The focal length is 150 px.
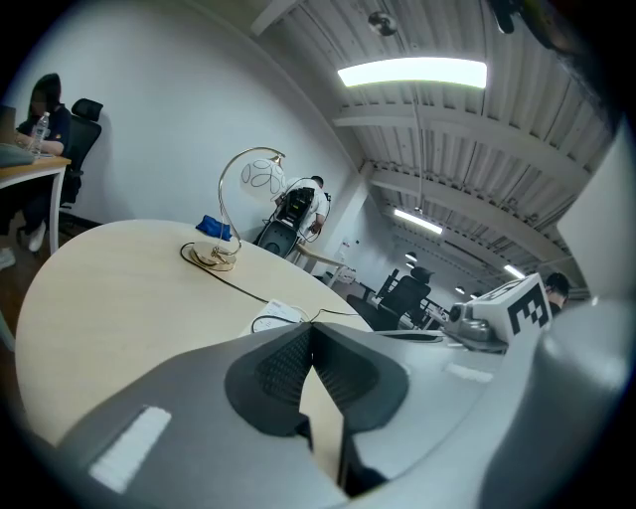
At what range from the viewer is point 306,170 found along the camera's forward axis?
1991mm

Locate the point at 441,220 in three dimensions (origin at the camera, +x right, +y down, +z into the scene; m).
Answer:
(3.218, -0.826, 3.130)

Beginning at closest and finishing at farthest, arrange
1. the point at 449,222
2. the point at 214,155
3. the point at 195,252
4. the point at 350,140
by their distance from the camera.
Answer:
the point at 195,252, the point at 214,155, the point at 350,140, the point at 449,222

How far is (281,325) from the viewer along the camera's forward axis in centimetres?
28.4

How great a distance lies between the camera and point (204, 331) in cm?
19.8

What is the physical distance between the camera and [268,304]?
331 mm

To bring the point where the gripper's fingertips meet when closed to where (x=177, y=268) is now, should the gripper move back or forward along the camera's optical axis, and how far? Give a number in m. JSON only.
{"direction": "forward", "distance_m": 0.171}

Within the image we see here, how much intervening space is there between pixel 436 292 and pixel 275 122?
5.49 m

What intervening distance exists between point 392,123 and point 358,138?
3.505 feet

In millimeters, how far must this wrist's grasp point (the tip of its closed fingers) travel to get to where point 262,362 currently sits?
64

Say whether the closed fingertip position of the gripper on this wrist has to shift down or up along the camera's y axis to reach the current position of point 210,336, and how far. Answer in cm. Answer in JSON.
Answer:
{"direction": "down", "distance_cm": 8.5}

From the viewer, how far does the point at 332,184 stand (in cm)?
249.9

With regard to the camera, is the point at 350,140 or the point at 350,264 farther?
the point at 350,264

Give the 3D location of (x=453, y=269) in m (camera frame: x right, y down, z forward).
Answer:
(4.135, 0.526, 3.552)

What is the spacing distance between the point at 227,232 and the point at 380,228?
4.63m

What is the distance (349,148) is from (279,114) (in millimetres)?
1395

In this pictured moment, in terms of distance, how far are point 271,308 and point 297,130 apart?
6.879 feet

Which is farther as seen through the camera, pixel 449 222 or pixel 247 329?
pixel 449 222

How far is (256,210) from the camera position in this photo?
1.76m

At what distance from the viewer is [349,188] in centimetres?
282.0

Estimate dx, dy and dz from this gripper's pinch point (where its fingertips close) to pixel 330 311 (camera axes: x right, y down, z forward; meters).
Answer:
(0.046, 0.165, 0.419)

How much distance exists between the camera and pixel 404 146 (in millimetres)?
1842

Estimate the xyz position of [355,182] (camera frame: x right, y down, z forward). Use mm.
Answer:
(785, -1397, 2776)

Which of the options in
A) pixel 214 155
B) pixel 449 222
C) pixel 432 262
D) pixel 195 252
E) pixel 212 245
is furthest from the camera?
pixel 432 262

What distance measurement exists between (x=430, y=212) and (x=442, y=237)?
3.124ft

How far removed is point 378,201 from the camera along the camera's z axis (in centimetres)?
379.4

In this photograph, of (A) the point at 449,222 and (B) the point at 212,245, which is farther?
(A) the point at 449,222
